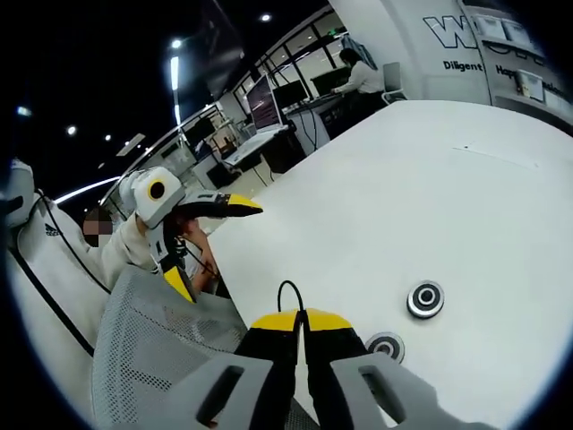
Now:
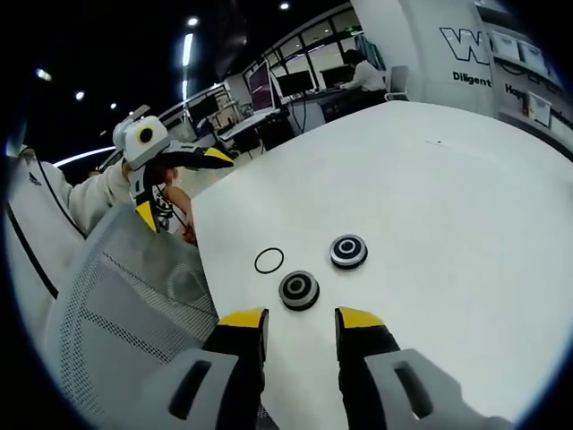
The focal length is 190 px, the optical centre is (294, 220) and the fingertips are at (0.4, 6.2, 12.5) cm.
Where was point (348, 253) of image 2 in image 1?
[428, 304]
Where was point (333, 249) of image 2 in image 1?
[411, 299]
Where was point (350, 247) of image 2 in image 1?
[430, 297]
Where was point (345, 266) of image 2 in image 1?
[423, 317]
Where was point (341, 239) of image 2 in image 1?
[420, 287]
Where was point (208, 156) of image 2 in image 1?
[233, 204]
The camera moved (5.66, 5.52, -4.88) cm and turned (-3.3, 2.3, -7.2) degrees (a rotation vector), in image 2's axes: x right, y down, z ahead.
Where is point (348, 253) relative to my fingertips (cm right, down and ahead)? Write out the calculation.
In image 1: (428, 304)
Lens distortion: too large to triangulate
Estimated depth ≈ 19.8 cm
Right of the camera ≈ 5.8 cm
Down from the camera ≈ 3.5 cm
Offset = (right, down, depth) − fingertips = (5.8, 3.5, 19.8) − (0.4, 6.2, 12.5) = (5.4, -2.7, 7.3) cm
Between the fingers? no
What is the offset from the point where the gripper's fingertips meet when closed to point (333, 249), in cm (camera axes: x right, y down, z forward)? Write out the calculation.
In image 1: (411, 299)
Lens distortion: too large to triangulate
Estimated depth ≈ 21.1 cm
Right of the camera = (x − centre x) × depth ÷ focal length = (333 − 294) × 21.1 ÷ 190 = 4.3 cm
Down from the camera = (y − centre y) × depth ÷ focal length = (249 − 220) × 21.1 ÷ 190 = 3.2 cm
Offset = (right, down, depth) − fingertips = (4.3, 3.2, 21.1) − (0.4, 6.2, 12.5) = (3.9, -3.0, 8.6) cm
Between the fingers? no
